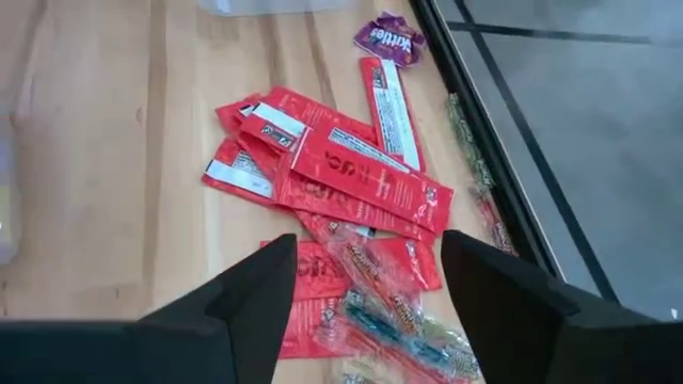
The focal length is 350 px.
**Question:** By how much should the gripper move forward to bring its tips level with the black frame rail seen at (481, 139)? Round it. Reply in plain English.
**Answer:** The forward offset of the black frame rail seen at (481, 139) from the gripper's fingertips along the tool axis is 26 cm.

**Question:** Which direction and how far sideways to align the fingertips with the black frame rail seen at (481, 139)? Round it. Reply in plain English.
**Answer:** The lateral shift required before the jaws line up with the black frame rail seen at (481, 139) is 14 cm to the right.

